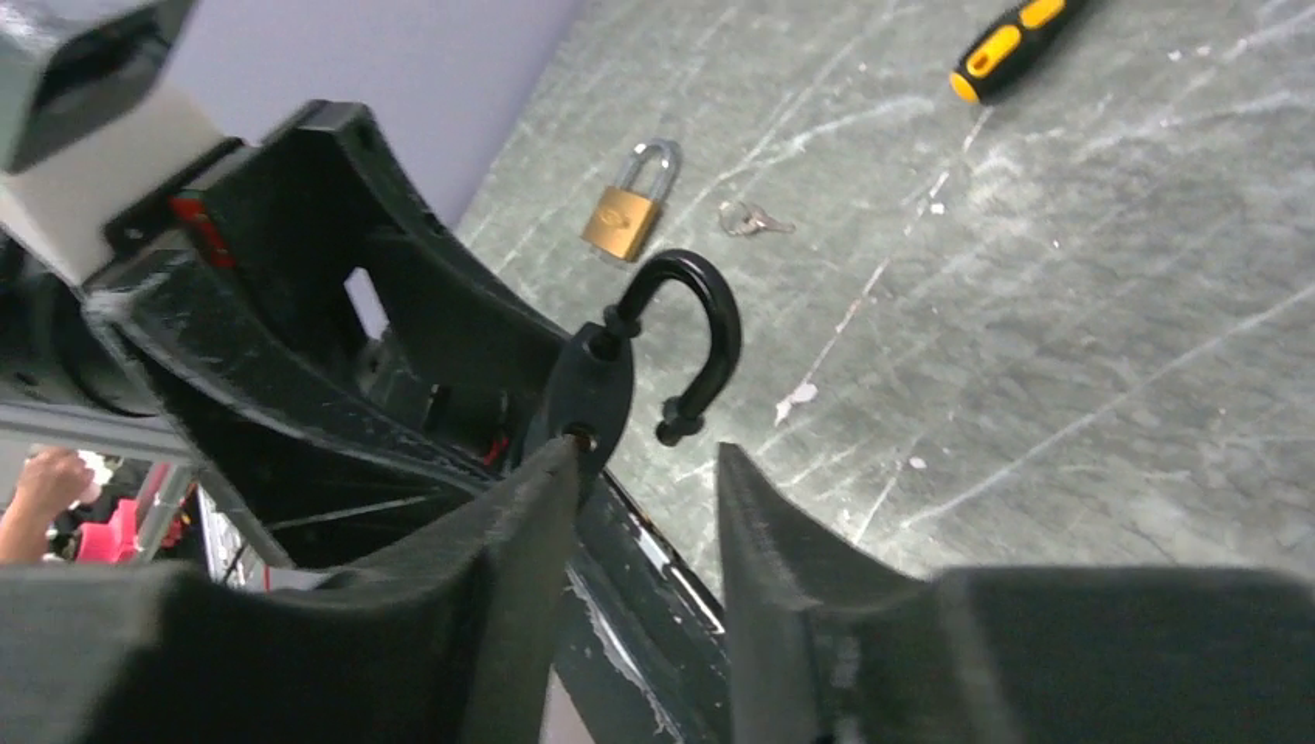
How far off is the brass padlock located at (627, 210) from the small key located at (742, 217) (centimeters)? 10.8 cm
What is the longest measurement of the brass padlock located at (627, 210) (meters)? 0.105 m
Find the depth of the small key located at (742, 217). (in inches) 18.4 in
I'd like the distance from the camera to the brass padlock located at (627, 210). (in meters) 0.533 m
